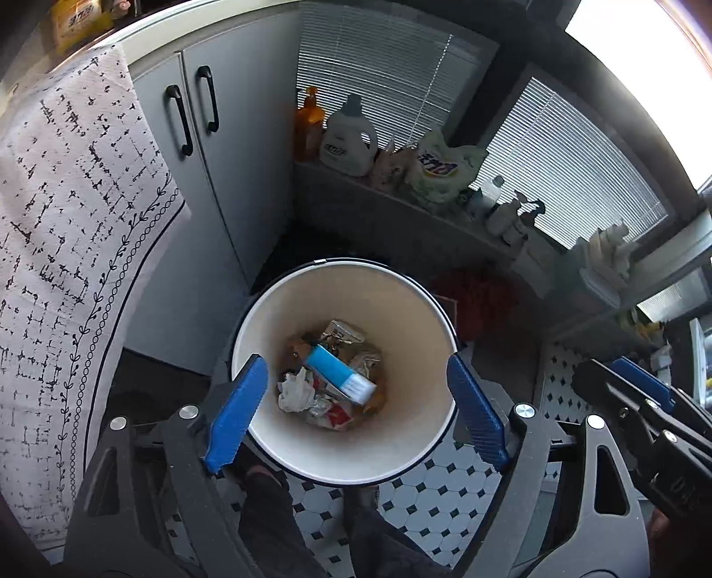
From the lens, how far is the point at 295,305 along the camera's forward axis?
340 mm

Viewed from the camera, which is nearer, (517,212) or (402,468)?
(402,468)

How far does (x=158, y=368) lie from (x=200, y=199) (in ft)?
1.176

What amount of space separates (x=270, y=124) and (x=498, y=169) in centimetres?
63.8

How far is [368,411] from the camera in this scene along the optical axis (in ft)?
1.437

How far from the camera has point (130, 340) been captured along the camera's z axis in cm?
33.5

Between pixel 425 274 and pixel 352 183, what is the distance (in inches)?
19.12

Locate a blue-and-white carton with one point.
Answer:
(340,375)

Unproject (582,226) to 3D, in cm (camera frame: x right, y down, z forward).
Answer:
(79.3, -20.6, 69.6)

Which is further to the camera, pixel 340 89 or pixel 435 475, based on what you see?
pixel 435 475

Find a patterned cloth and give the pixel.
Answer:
[66,222]

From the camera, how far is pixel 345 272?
12.37 inches

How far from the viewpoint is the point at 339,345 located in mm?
469

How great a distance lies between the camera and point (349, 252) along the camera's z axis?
1.074 metres

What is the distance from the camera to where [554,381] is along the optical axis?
1.035 m

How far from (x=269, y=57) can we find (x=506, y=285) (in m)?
0.995

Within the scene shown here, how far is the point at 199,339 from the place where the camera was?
62.4 centimetres

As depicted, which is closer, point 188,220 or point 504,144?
point 188,220

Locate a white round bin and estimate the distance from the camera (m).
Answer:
[414,320], 0.337 m

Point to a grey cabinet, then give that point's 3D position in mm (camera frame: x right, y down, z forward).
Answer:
(231, 186), at (-256, -203, 502)

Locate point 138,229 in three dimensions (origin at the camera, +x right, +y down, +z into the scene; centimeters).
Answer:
(-28.1, -7.2, 26.8)
